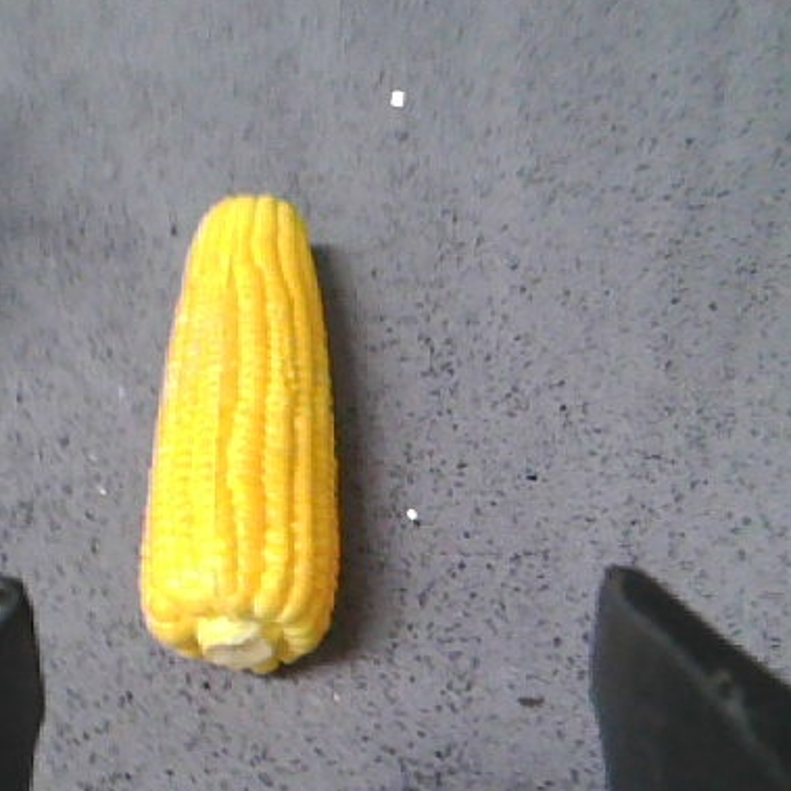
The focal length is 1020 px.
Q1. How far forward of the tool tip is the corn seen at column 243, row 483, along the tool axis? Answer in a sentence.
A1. The axial distance from the jaws to the corn seen at column 243, row 483 is 13.3 centimetres.

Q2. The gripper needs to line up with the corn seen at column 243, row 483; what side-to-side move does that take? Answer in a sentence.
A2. The arm's lateral step to align the jaws with the corn seen at column 243, row 483 is 1.5 centimetres to the left.

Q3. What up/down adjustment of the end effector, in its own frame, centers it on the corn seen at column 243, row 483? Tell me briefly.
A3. It's 4.8 centimetres down.

